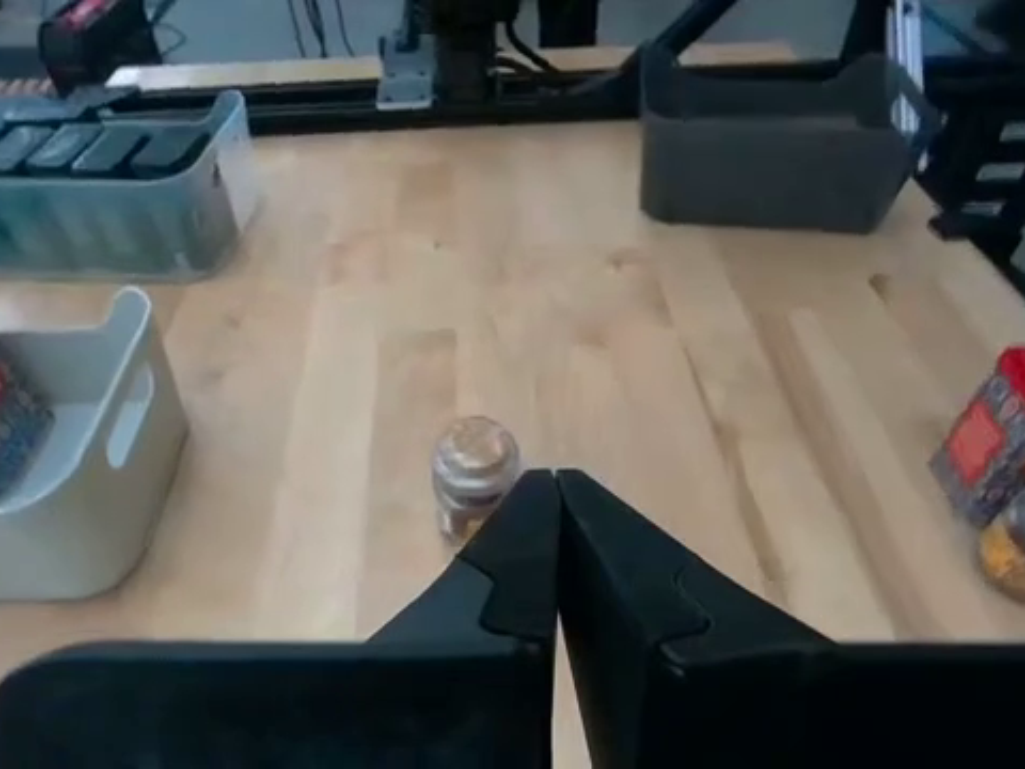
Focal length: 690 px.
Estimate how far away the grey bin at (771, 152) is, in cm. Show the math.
Real size: about 18.6 cm
Opposite edges: (643, 134), (924, 147)
Apparent size = sqrt((924 - 643)^2 + (147 - 134)^2) = 281 px
Distance from the camera = focal length * real size / apparent size = 690 * 18.6 / 281 = 45.7 cm
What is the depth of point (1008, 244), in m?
0.49
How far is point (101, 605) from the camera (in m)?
0.32
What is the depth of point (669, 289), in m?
0.47
